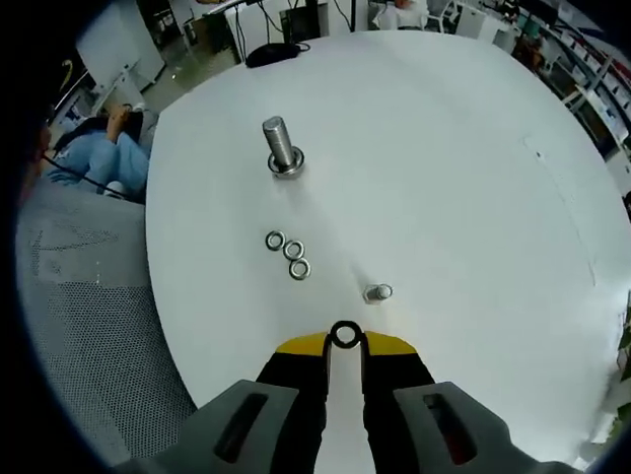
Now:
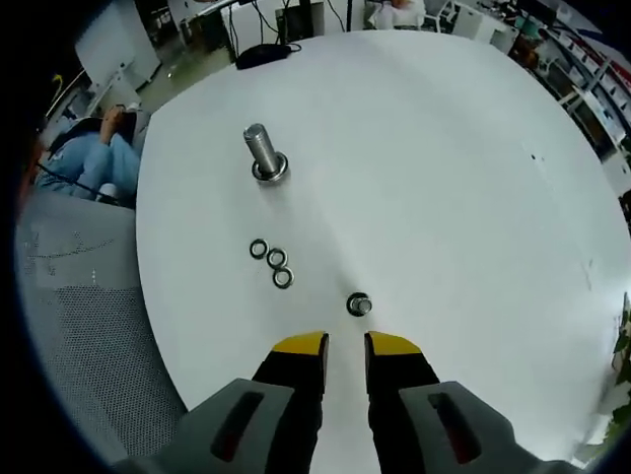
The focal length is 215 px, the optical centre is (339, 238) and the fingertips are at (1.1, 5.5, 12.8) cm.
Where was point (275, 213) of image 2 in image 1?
[291, 206]
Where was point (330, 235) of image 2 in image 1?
[345, 228]
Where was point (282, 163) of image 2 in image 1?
[298, 158]
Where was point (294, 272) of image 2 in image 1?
[311, 264]
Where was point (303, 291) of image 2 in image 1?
[320, 283]
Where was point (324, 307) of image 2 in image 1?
[340, 297]
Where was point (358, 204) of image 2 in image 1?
[372, 198]
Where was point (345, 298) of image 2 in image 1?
[361, 289]
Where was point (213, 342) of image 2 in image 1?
[225, 336]
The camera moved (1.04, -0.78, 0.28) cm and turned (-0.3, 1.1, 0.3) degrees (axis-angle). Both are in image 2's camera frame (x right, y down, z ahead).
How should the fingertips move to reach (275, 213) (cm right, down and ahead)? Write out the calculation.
Same point in image 1: (291, 206)
Lens distortion: too large to triangulate
Depth by eye ≈ 19.5 cm
Right of the camera ≈ -6.1 cm
Down from the camera ≈ -2.3 cm
Offset = (right, down, depth) - fingertips = (-6.1, -2.3, 19.5) - (1.1, 5.5, 12.8) = (-7.2, -7.8, 6.7) cm
Would closing now pinch that exact spot? no
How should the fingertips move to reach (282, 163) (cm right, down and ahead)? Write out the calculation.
Same point in image 1: (298, 158)
Lens distortion: too large to triangulate
Depth by eye ≈ 19.3 cm
Right of the camera ≈ -5.5 cm
Down from the camera ≈ -7.2 cm
Offset = (right, down, depth) - fingertips = (-5.5, -7.2, 19.3) - (1.1, 5.5, 12.8) = (-6.6, -12.7, 6.5) cm
Would closing now pinch that exact spot? no
